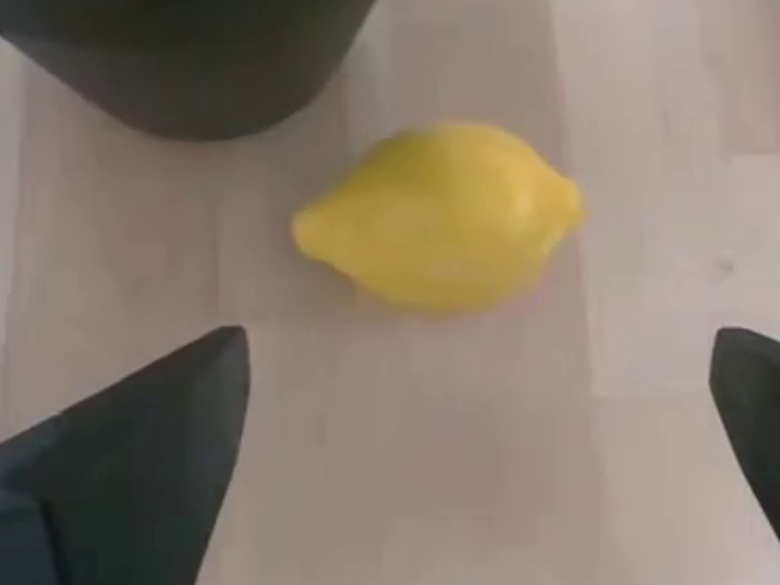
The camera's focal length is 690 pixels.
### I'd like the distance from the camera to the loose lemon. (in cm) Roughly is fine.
Approximately 15 cm.

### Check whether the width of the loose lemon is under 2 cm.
No.

